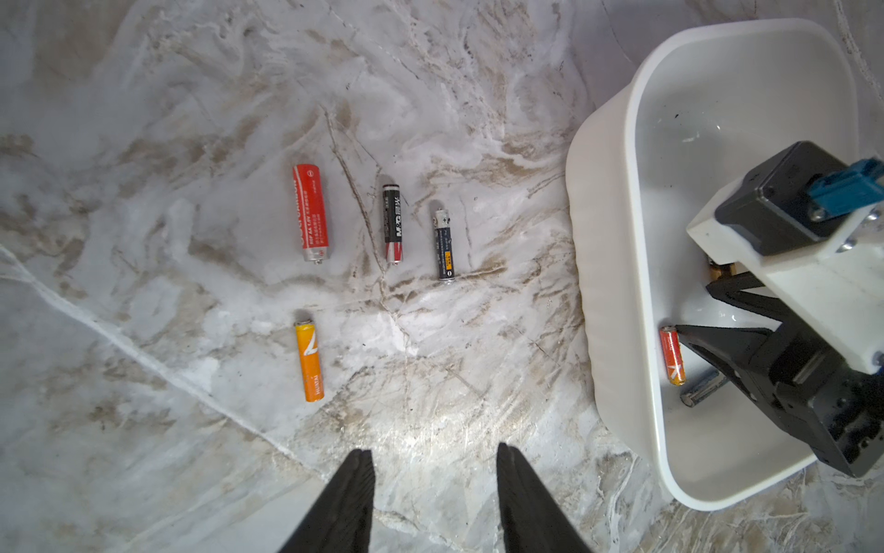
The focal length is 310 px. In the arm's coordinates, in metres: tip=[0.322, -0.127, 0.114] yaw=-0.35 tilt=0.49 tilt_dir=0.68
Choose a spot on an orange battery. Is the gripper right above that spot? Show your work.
Orange battery: at (305, 329)
Going straight down, the gripper lands at: (394, 363)
Gap right in the image ~ -0.049 m
Gap up in the image ~ 0.025 m
Image right, in the arm's axes = (cos(yaw), sin(yaw)) = (cos(-0.35), sin(-0.35)) = (0.939, -0.343)
Image up, in the arm's axes = (-sin(yaw), cos(yaw)) = (0.343, 0.939)
Move = gap right * image right + gap up * image up = -0.049 * (0.939, -0.343) + 0.025 * (0.343, 0.939) = (-0.037, 0.040) m
Goal = tip + move = (0.322, -0.127) + (-0.037, 0.040) = (0.285, -0.087) m
Length of the move = sqrt((-0.037)**2 + 0.040**2) = 0.054 m
Lined up (within 0.02 m)? 0.054 >= 0.02, so no
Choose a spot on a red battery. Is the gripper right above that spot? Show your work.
Red battery: at (308, 187)
Going straight down, the gripper lands at: (394, 363)
Gap right in the image ~ -0.046 m
Gap up in the image ~ 0.096 m
Image right, in the arm's axes = (cos(yaw), sin(yaw)) = (cos(-0.35), sin(-0.35)) = (0.939, -0.343)
Image up, in the arm's axes = (-sin(yaw), cos(yaw)) = (0.343, 0.939)
Move = gap right * image right + gap up * image up = -0.046 * (0.939, -0.343) + 0.096 * (0.343, 0.939) = (-0.010, 0.106) m
Goal = tip + move = (0.322, -0.127) + (-0.010, 0.106) = (0.312, -0.021) m
Length of the move = sqrt((-0.010)**2 + 0.106**2) = 0.106 m
Lined up (within 0.02 m)? 0.106 >= 0.02, so no
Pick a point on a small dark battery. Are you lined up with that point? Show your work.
Small dark battery: at (440, 217)
Going straight down, the gripper lands at: (394, 363)
Gap right in the image ~ 0.028 m
Gap up in the image ~ 0.085 m
Image right, in the arm's axes = (cos(yaw), sin(yaw)) = (cos(-0.35), sin(-0.35)) = (0.939, -0.343)
Image up, in the arm's axes = (-sin(yaw), cos(yaw)) = (0.343, 0.939)
Move = gap right * image right + gap up * image up = 0.028 * (0.939, -0.343) + 0.085 * (0.343, 0.939) = (0.055, 0.070) m
Goal = tip + move = (0.322, -0.127) + (0.055, 0.070) = (0.377, -0.057) m
Length of the move = sqrt(0.055**2 + 0.070**2) = 0.089 m
Lined up (within 0.02 m)? 0.089 >= 0.02, so no
